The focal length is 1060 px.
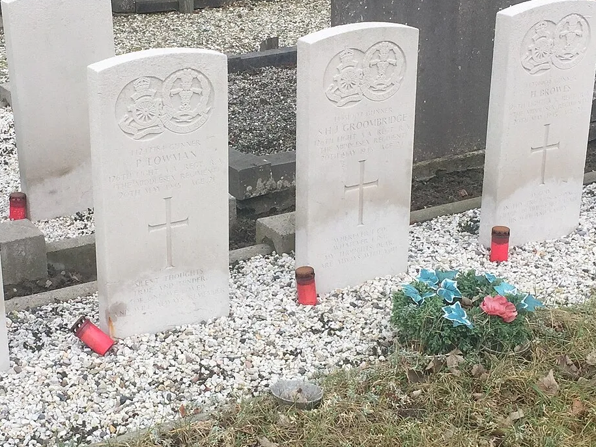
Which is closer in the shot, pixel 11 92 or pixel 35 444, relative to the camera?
pixel 35 444

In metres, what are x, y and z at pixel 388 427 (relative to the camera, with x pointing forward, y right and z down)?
(4.05, 0.34, 0.78)

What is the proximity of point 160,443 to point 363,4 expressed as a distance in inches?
140

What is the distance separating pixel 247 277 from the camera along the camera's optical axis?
547cm

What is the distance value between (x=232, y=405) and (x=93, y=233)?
1937 mm

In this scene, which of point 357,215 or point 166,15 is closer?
point 357,215

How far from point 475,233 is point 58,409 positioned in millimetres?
2802

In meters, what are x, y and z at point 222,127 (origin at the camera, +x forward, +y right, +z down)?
(4.81, -0.34, -0.43)

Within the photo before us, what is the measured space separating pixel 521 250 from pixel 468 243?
291 mm

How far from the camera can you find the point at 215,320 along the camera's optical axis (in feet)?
16.6

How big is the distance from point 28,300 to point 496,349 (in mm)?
2242

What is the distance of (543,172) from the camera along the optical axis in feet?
19.3

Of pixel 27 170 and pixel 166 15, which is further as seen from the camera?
pixel 166 15

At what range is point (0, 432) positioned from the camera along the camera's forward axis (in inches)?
162

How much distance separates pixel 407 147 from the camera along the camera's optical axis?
5.39 m

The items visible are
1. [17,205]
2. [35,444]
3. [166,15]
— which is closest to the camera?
[35,444]

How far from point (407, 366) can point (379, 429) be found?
51 cm

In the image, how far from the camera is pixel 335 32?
493 cm

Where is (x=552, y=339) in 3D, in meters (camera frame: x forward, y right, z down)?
(4.74, 1.12, 0.52)

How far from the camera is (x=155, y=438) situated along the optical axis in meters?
3.97

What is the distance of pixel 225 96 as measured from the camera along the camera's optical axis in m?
4.72

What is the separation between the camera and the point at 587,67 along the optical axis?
577 cm

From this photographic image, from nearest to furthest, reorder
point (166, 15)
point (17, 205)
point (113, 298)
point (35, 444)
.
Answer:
point (35, 444) < point (113, 298) < point (17, 205) < point (166, 15)
